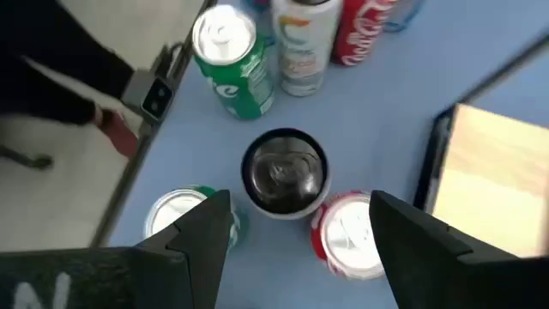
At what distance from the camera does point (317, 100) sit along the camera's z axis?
34.6 cm

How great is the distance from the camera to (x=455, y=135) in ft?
0.921

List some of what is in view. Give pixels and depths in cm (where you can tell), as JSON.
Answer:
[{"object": "red cola can", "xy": [364, 31], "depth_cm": 28.1}, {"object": "green can", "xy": [179, 214]}, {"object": "black-topped can", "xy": [285, 172], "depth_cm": 16.8}, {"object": "white can", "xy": [299, 47], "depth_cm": 24.2}]

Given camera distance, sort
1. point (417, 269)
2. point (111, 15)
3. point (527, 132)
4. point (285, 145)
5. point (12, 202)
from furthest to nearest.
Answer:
point (111, 15) > point (12, 202) > point (527, 132) > point (285, 145) > point (417, 269)

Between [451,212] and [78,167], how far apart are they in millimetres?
1343

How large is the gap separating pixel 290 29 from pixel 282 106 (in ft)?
0.418

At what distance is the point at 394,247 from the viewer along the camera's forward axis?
86mm

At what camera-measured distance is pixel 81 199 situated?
1.121 metres

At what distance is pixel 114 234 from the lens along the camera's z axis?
1.027 ft

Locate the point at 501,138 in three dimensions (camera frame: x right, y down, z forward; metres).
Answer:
(0.226, -0.018, 0.277)

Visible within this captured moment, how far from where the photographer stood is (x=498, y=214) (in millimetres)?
259

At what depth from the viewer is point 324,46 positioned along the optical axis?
251mm

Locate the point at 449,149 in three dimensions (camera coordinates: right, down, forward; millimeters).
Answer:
(173, -6, 278)

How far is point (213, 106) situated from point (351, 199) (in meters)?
0.223

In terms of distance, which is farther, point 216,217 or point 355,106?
point 355,106

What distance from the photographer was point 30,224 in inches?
42.29

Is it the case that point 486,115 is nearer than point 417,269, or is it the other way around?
point 417,269

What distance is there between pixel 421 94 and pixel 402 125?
4.9cm
